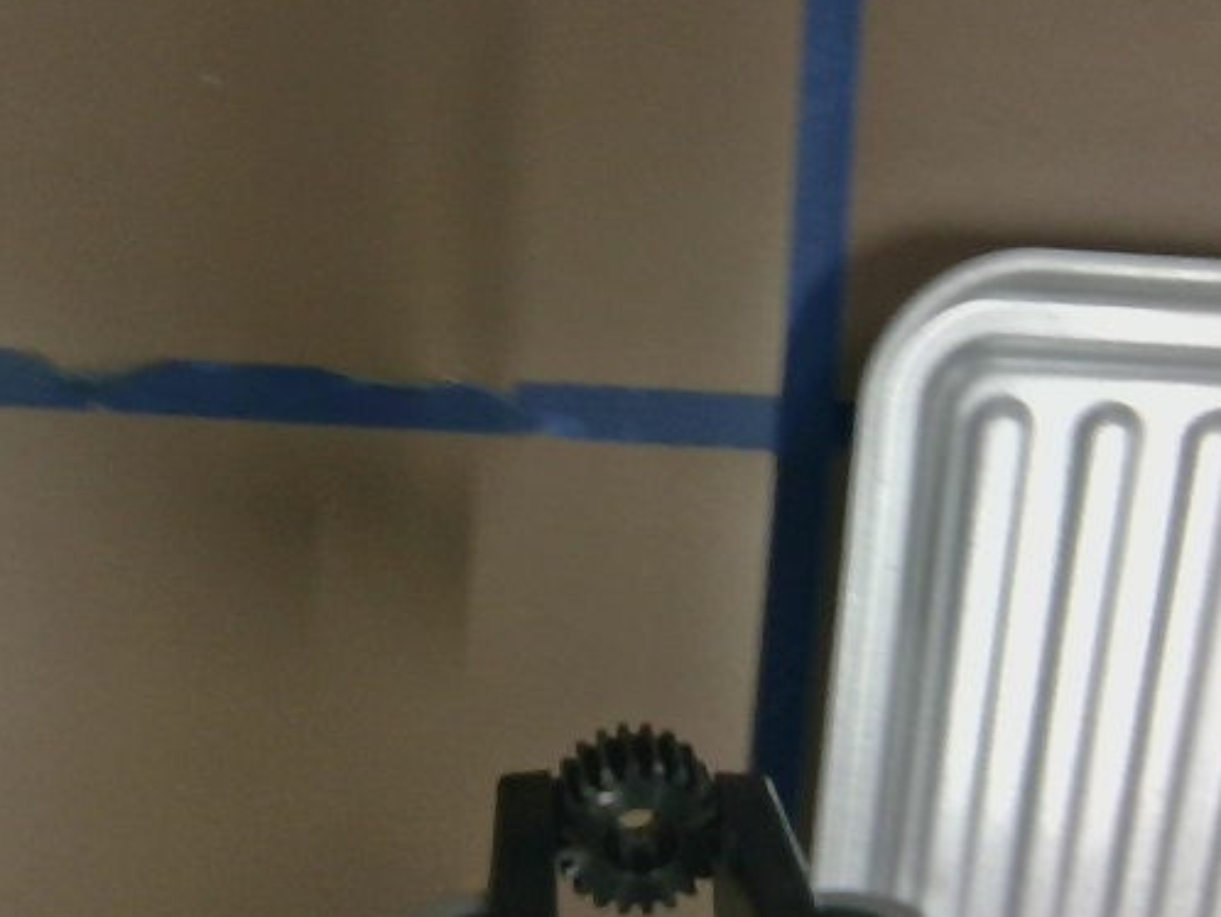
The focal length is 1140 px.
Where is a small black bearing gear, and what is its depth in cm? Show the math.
Location: (638, 805)
Edge pixels: (560, 817), (717, 817)
Size in pixels = 717 − 560 = 157 px
Real size ≈ 2.0 cm
Depth = focal length × real size / size in pixels = 1140 × 2.0 / 157 = 14.5 cm
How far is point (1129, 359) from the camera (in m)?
0.204
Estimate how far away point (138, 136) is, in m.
0.189
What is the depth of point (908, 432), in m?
0.204
